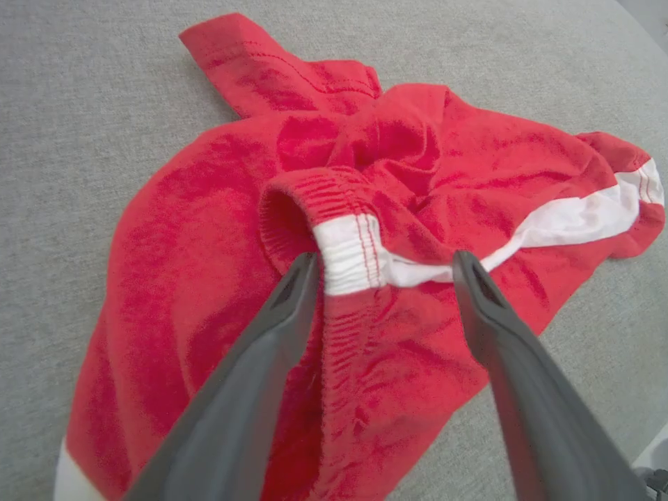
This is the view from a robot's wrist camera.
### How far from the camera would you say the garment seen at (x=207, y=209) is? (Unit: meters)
The z-distance from the camera to the garment seen at (x=207, y=209) is 0.142 meters.

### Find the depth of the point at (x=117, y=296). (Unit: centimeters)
The distance between the lens and the point at (x=117, y=296) is 12.8 centimeters.

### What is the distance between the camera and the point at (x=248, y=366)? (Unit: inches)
The point at (x=248, y=366) sits 2.9 inches from the camera.

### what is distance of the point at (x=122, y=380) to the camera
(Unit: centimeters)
Measured from the camera, the point at (x=122, y=380) is 12.1 centimeters away.

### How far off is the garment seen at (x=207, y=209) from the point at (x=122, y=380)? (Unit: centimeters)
A straight line from the point at (x=122, y=380) to the garment seen at (x=207, y=209) would be 6.7 centimeters long.

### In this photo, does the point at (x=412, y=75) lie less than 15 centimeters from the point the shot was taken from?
no

